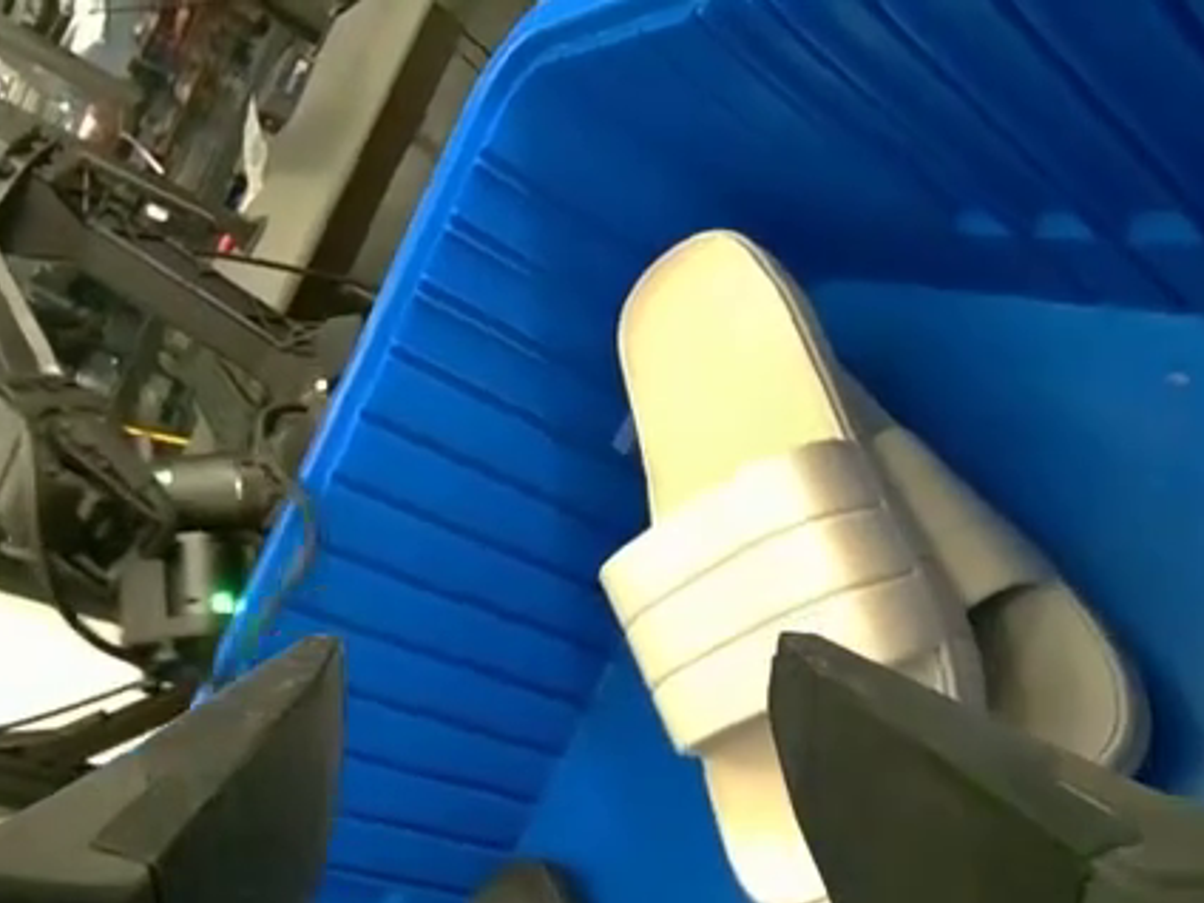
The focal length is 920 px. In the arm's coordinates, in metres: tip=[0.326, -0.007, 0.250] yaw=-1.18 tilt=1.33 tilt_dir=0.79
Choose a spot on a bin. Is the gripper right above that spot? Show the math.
Bin: pixel (1046, 180)
Spot straight below the gripper: right of the image
Gap right in the image: about 0.051 m (as if seen from straight overhead; perspective puts the point's pixel left of the landing spot)
Gap up in the image: about 0.211 m
Image right, in the arm's axes = (cos(yaw), sin(yaw)) = (cos(-1.18), sin(-1.18)) = (0.381, -0.925)
Image up, in the arm's axes = (-sin(yaw), cos(yaw)) = (0.925, 0.381)
Move = gap right * image right + gap up * image up = 0.051 * (0.381, -0.925) + 0.211 * (0.925, 0.381) = (0.215, 0.033) m
Target = tip + move = (0.326, -0.007) + (0.215, 0.033) = (0.541, 0.026) m
Distance to move = sqrt(0.215^2 + 0.033^2) = 0.218 m
Lined up (within 0.02 m)? 0.218 >= 0.02, so no
